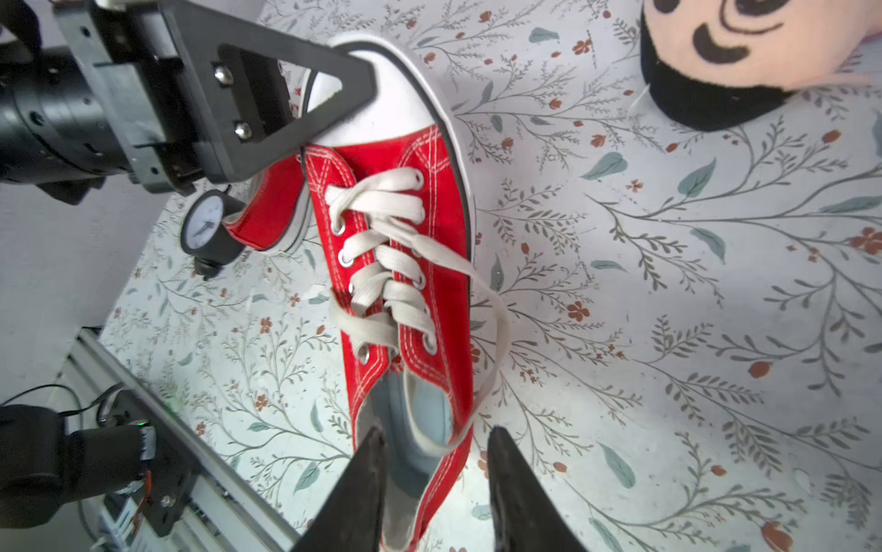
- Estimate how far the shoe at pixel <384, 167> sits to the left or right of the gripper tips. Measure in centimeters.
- left: 2.8 centimeters
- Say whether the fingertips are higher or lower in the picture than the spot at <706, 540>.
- higher
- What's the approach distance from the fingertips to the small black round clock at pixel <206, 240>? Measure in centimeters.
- approx. 29.1 centimeters
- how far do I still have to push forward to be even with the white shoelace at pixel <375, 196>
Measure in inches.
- approx. 3.2 inches
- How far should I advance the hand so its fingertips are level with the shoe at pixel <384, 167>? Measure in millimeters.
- approx. 99 millimeters
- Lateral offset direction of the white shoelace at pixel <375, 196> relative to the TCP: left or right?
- left
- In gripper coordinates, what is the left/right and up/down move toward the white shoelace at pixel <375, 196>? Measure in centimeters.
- left: 3.1 centimeters and up: 5.2 centimeters
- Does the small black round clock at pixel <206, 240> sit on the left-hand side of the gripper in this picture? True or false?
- true
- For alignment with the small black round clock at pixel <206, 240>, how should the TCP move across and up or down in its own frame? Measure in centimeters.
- left: 28.7 centimeters and down: 5.1 centimeters
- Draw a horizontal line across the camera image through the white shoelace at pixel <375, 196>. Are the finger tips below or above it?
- below
